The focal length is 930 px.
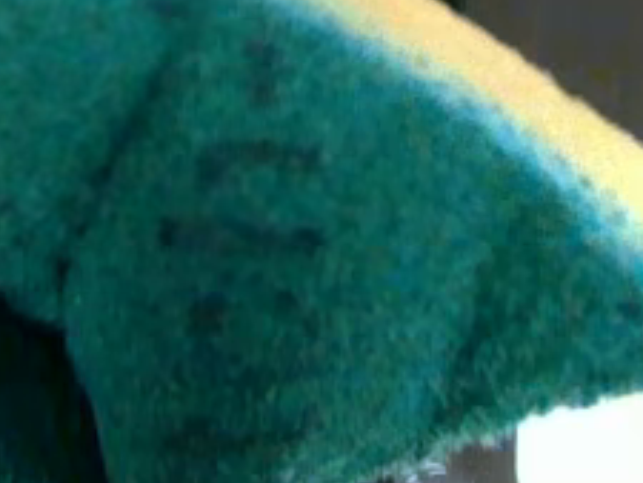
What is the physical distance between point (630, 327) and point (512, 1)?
26.1 centimetres

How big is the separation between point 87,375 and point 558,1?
27.3 cm

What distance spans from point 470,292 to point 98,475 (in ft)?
0.113

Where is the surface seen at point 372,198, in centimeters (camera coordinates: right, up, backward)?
(0.3, 0.3, -6.5)

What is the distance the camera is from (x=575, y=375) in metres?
0.068

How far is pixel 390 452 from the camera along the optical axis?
0.244ft

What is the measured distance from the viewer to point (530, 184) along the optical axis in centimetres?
6.5

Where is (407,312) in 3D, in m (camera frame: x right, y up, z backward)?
(0.006, -0.005, -0.069)

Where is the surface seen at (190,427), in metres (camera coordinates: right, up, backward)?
(-0.010, -0.014, -0.072)

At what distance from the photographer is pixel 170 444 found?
0.072m

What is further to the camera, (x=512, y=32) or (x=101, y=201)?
(x=512, y=32)

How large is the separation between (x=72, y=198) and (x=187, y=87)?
0.042 ft

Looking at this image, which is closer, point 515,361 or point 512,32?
point 515,361

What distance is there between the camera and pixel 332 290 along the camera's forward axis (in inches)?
2.67

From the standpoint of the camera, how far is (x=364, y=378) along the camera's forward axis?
7.1 cm

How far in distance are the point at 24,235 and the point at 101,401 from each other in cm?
1.5

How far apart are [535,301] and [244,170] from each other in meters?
0.022

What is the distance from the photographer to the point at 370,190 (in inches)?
2.55

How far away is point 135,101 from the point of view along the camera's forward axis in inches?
2.47

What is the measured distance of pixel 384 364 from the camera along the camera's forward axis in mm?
71
